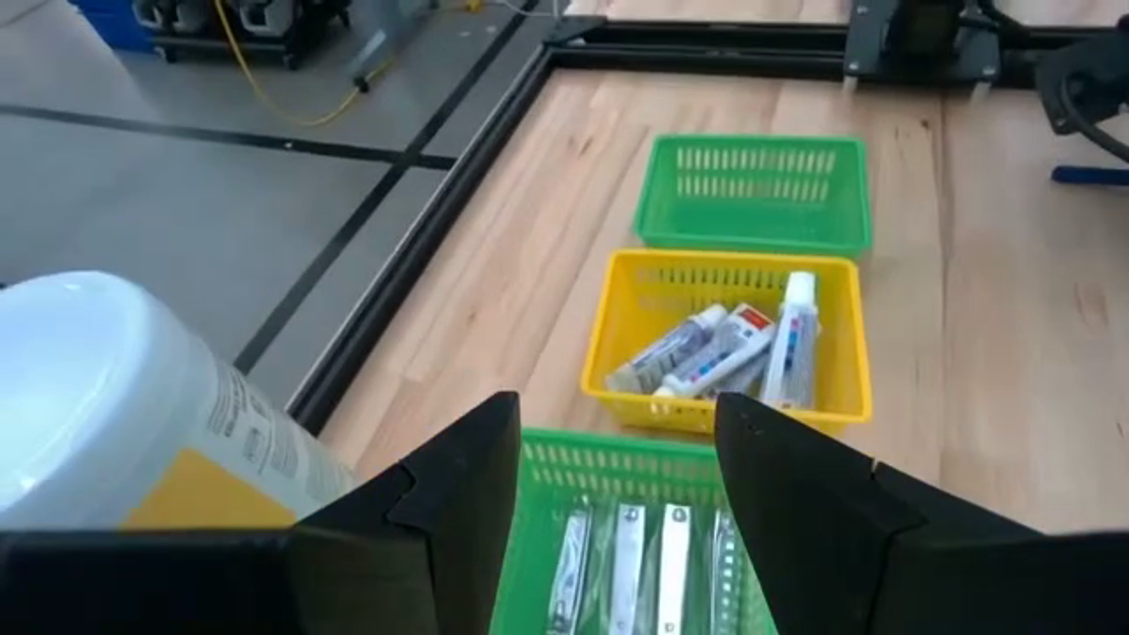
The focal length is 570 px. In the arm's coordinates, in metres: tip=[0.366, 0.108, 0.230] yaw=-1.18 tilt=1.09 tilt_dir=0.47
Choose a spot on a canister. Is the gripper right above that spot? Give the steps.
Canister: pixel (122, 424)
Where the gripper would land: below the image
Error right in the image: about -0.150 m
Error up in the image: about 0.032 m
Image right, in the arm's axes = (cos(yaw), sin(yaw)) = (cos(-1.18), sin(-1.18)) = (0.381, -0.925)
Image up, in the arm's axes = (-sin(yaw), cos(yaw)) = (0.925, 0.381)
Move = error right * image right + error up * image up = -0.150 * (0.381, -0.925) + 0.032 * (0.925, 0.381) = (-0.028, 0.151) m
Target = tip + move = (0.366, 0.108) + (-0.028, 0.151) = (0.338, 0.259) m
Length of the move = sqrt((-0.028)^2 + 0.151^2) = 0.154 m
Lined up (within 0.02 m)? 0.154 >= 0.02, so no
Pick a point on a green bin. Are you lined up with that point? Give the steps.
Green bin: pixel (607, 463)
Where the gripper would land: below the image
Error right in the image: about -0.020 m
Error up in the image: about 0.094 m
Image right, in the arm's axes = (cos(yaw), sin(yaw)) = (cos(-1.18), sin(-1.18)) = (0.381, -0.925)
Image up, in the arm's axes = (-sin(yaw), cos(yaw)) = (0.925, 0.381)
Move = error right * image right + error up * image up = -0.020 * (0.381, -0.925) + 0.094 * (0.925, 0.381) = (0.079, 0.054) m
Target = tip + move = (0.366, 0.108) + (0.079, 0.054) = (0.445, 0.162) m
Length of the move = sqrt(0.079^2 + 0.054^2) = 0.096 m
Lined up (within 0.02 m)? 0.096 >= 0.02, so no
